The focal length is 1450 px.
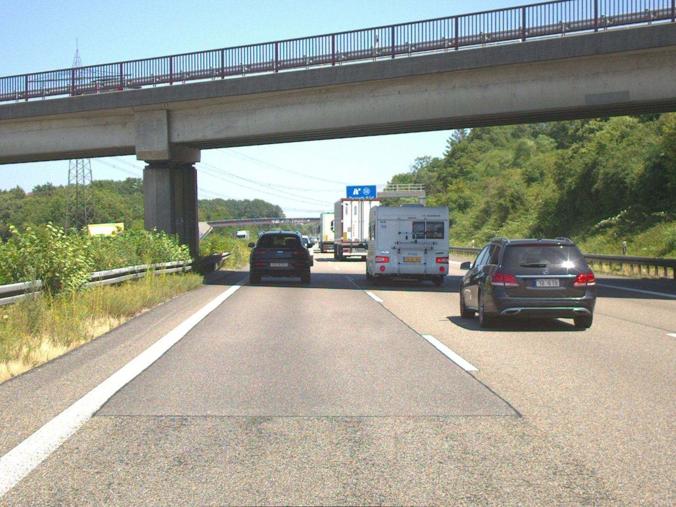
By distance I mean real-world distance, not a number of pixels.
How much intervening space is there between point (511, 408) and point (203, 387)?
3.31 meters

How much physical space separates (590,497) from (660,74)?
29754mm

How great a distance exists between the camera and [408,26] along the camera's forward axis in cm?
4186

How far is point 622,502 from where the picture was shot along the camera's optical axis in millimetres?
8406

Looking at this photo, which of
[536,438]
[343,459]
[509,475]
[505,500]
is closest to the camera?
[505,500]

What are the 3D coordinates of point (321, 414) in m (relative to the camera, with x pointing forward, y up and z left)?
(12.62, -1.40, 0.14)

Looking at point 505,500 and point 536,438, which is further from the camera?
point 536,438

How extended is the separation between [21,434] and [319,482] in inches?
121

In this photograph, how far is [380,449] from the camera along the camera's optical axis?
10.4 meters

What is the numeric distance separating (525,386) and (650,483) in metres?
5.80

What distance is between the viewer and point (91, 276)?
25954 millimetres

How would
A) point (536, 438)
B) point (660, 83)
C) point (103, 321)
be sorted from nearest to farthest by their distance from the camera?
point (536, 438) < point (103, 321) < point (660, 83)

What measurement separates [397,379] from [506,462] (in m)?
5.62

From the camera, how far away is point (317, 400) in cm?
1343

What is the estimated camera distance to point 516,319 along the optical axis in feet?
72.0

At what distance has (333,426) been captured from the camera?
38.4 ft

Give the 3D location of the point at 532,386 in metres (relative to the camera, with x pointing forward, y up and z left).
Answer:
(14.83, -1.35, -1.99)

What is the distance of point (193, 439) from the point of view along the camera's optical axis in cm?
1087

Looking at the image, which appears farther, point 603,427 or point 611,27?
point 611,27

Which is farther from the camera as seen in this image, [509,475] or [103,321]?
[103,321]

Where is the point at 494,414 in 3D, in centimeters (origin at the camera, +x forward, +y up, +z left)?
(1235, -136, -134)

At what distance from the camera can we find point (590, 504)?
8.37 meters

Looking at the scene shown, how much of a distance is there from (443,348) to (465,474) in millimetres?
10637
